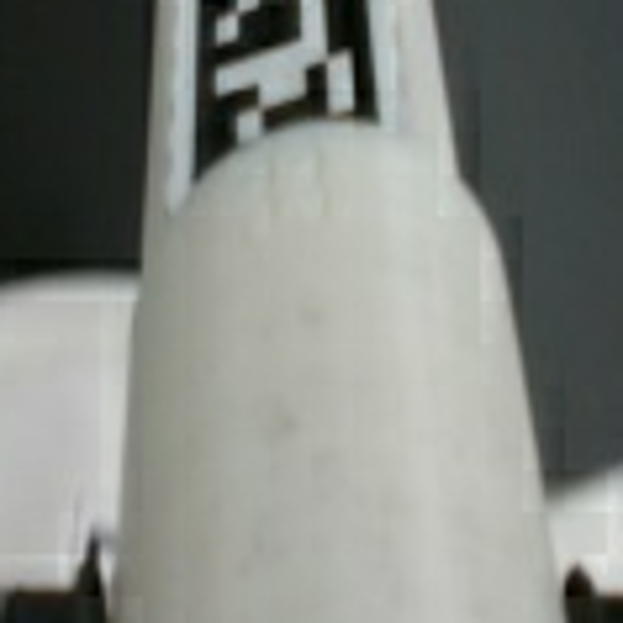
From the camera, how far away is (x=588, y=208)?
0.707 ft

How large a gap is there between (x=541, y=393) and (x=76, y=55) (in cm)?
11.9

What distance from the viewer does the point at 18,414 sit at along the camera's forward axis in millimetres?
171

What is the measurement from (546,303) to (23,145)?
126mm

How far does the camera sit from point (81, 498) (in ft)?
0.566

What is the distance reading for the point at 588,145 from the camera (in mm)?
218

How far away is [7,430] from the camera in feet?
0.557

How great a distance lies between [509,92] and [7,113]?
12.2 centimetres

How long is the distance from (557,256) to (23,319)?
0.128 meters

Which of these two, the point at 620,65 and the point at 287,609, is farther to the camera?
the point at 620,65

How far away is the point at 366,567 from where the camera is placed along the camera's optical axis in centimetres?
6.9

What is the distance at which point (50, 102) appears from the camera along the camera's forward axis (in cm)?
18.3

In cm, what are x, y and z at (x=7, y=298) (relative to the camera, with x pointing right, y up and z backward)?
(-6.0, 0.1, -16.3)

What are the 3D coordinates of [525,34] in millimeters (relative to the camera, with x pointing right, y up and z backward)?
(55, 41, -217)

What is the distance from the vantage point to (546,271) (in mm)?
211

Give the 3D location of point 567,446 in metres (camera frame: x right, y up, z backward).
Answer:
(0.062, -0.018, -0.207)

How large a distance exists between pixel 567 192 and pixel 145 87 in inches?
4.21

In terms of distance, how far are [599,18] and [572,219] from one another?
0.033m

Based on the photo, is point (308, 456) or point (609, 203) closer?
point (308, 456)

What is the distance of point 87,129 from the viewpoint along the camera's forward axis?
0.605 feet
